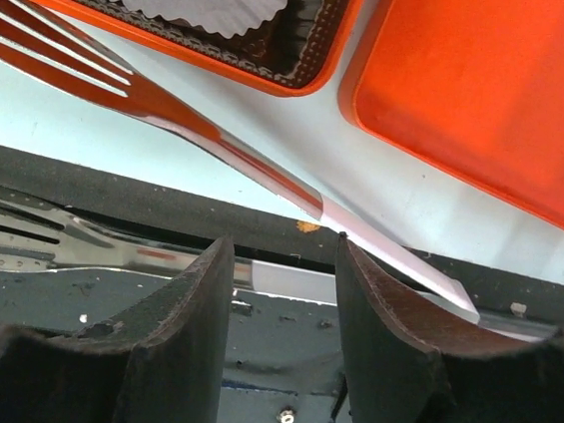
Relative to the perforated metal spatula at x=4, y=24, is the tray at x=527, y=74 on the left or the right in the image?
right
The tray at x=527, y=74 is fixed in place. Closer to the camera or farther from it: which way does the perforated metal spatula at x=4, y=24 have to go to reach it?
farther
